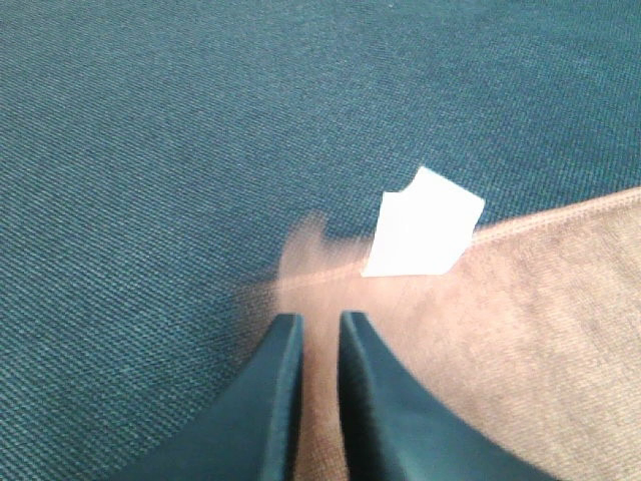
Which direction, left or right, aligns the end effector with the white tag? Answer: Right
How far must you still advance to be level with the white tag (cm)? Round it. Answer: Approx. 7 centimetres
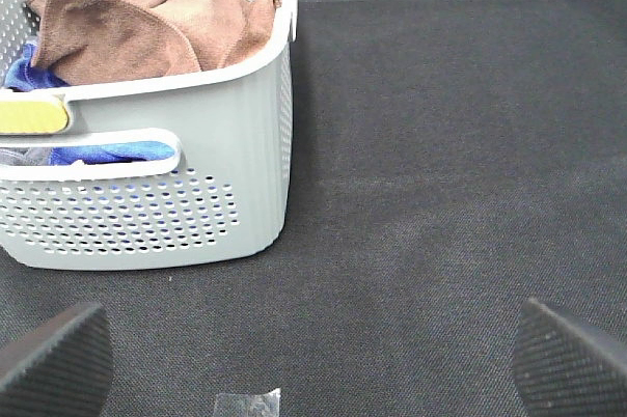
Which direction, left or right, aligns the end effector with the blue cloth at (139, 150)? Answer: Left
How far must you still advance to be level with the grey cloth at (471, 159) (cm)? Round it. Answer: Approx. 38 centimetres
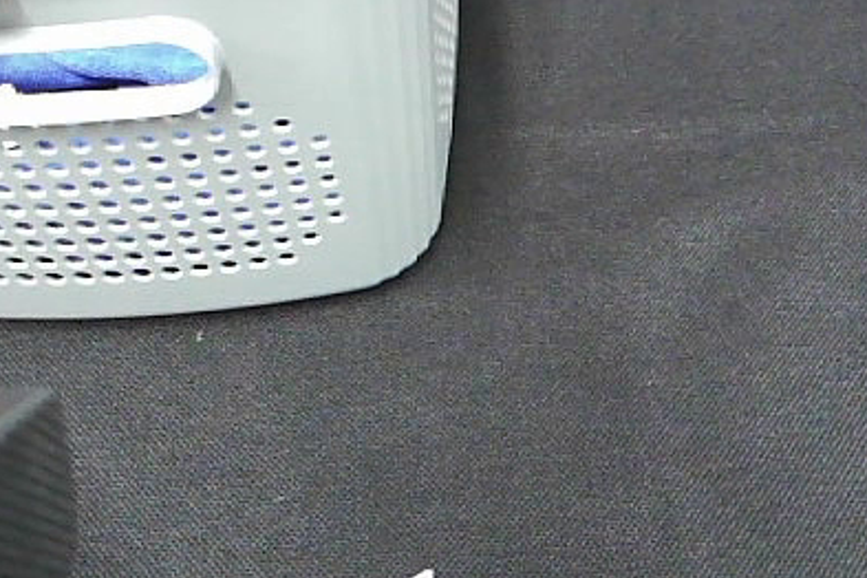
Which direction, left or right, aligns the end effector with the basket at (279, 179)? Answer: Left
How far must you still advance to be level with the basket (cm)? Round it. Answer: Approx. 23 centimetres
